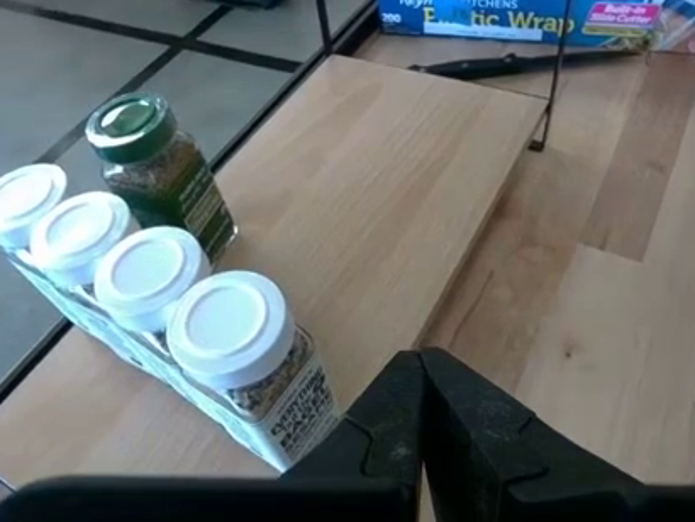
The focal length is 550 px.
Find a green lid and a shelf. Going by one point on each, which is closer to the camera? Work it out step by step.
Green lid: at (133, 129), depth ≈ 27.6 cm
Shelf: at (394, 192), depth ≈ 37.6 cm
Depths: 27.6 < 37.6
Answer: green lid
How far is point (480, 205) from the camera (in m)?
0.359
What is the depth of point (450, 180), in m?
0.376
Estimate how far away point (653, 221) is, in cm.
39.0
